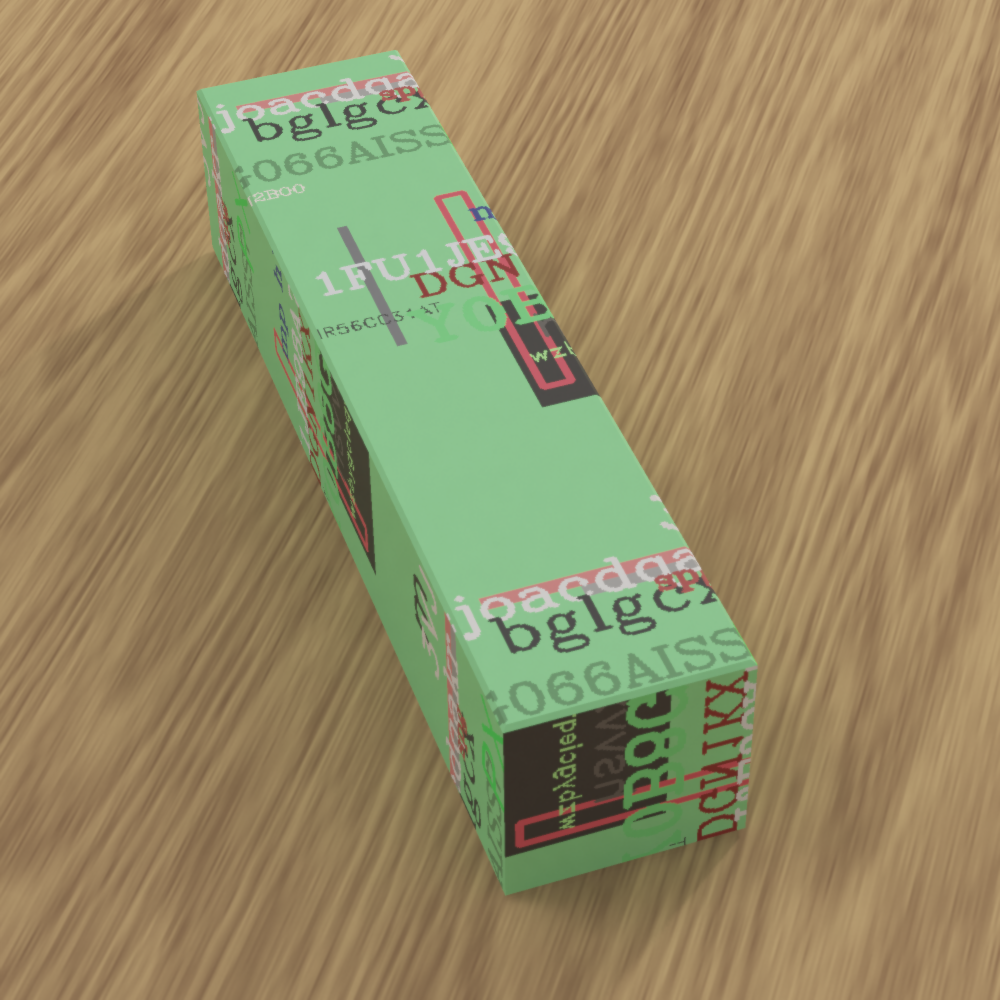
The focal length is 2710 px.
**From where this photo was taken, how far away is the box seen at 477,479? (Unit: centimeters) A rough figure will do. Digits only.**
44

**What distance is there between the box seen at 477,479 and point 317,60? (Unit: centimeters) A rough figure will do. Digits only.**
19

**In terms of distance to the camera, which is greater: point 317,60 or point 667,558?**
point 317,60

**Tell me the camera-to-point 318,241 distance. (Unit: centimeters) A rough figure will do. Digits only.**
49

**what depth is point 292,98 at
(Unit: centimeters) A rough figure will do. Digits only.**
53

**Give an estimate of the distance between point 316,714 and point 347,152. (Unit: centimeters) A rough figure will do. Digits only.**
11

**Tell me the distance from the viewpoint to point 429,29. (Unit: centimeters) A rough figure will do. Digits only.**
61

